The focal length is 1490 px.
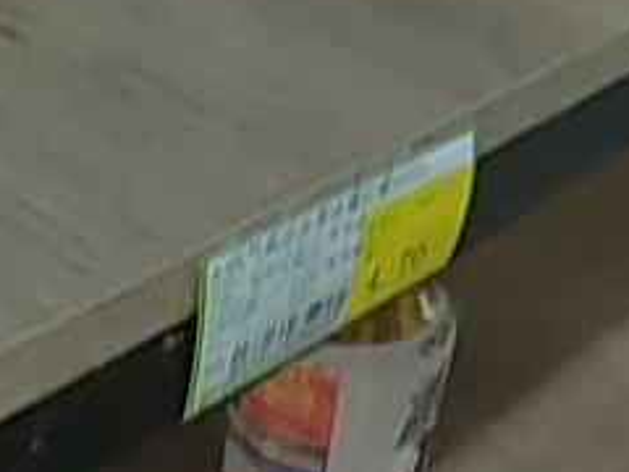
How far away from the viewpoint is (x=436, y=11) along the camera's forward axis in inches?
13.80

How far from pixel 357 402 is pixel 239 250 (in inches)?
10.57

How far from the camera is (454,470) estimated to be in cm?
73.0

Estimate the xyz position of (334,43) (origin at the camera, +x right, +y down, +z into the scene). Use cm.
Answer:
(0.4, -4.3, 33.3)

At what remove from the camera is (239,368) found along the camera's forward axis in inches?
11.41

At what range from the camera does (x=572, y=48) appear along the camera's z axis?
349 mm

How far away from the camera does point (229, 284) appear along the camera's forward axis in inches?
10.78

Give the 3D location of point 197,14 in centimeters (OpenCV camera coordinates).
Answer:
(-2.6, -5.0, 33.3)

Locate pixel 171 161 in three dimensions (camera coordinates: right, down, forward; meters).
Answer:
(-0.027, -0.014, 0.280)

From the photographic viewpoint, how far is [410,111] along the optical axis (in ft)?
1.023

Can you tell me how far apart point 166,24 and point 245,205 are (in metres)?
0.068

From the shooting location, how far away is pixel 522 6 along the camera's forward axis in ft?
1.180

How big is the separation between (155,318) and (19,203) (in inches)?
1.31

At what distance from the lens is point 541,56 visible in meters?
0.341

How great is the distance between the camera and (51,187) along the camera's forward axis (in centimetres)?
27.0
